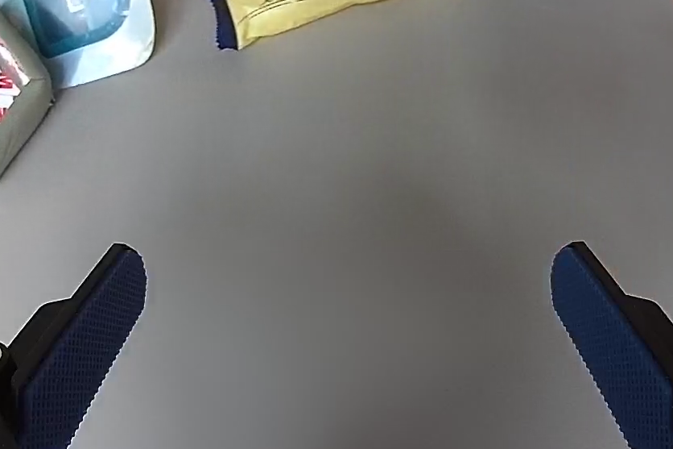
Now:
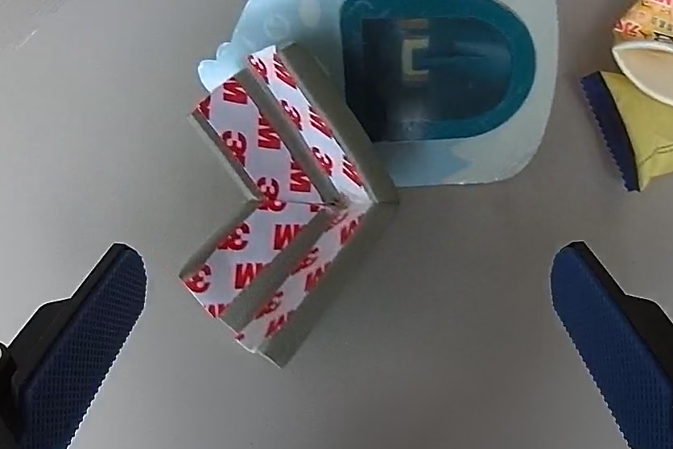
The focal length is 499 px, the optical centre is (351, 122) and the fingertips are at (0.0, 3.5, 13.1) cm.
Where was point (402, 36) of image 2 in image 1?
out of view
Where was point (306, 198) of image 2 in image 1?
[10, 92]
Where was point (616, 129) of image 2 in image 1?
[224, 11]
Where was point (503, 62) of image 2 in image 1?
out of view
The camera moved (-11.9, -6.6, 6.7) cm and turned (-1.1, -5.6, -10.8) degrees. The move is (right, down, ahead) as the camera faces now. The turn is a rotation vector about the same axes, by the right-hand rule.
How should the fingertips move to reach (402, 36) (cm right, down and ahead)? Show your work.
In image 1: out of view, so can't triangulate
Estimated depth ≈ 13.7 cm
Right of the camera = (x - centre x) · depth / focal length = (402 - 351) · 13.7 / 499 = 1.4 cm
Down from the camera = (y - centre y) · depth / focal length = (36 - 122) · 13.7 / 499 = -2.4 cm
From the fingertips = (right, down, depth) - fingertips = (1.4, -2.4, 13.7) - (0.0, 3.5, 13.1) = (1.4, -5.9, 0.6) cm
Would the fingertips close on that exact spot? no
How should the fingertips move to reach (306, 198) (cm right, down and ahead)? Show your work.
In image 1: (10, 92)
Lens distortion: too large to triangulate
Estimated depth ≈ 13.4 cm
Right of the camera = (x - centre x) · depth / focal length = (306 - 351) · 13.4 / 499 = -1.2 cm
Down from the camera = (y - centre y) · depth / focal length = (198 - 122) · 13.4 / 499 = 2.0 cm
From the fingertips = (right, down, depth) - fingertips = (-1.2, 2.0, 13.4) - (0.0, 3.5, 13.1) = (-1.2, -1.5, 0.3) cm
Would the fingertips close on that exact spot? maybe
